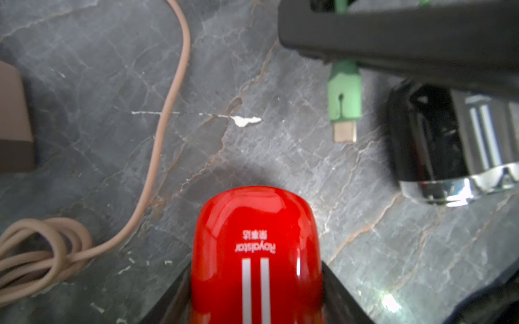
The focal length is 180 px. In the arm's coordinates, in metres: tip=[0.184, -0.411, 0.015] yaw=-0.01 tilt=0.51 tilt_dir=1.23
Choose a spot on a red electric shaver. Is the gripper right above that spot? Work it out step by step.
Red electric shaver: pixel (256, 246)
Going straight down, the gripper lands at: (255, 259)
Error right in the picture: about -0.005 m
Error up in the picture: about 0.021 m
Picture right, in the arm's axes = (cos(yaw), sin(yaw)) = (cos(-0.01), sin(-0.01)) = (1.000, -0.010)
Picture up, in the arm's axes = (-sin(yaw), cos(yaw)) = (0.010, 1.000)
Move = error right * picture right + error up * picture up = -0.005 * (1.000, -0.010) + 0.021 * (0.010, 1.000) = (-0.005, 0.021) m
Target = tip + move = (0.184, -0.411) + (-0.005, 0.021) = (0.179, -0.390) m
Distance to move = sqrt((-0.005)^2 + 0.021^2) = 0.022 m
Lined up (within 0.02 m)? 0.022 >= 0.02, so no
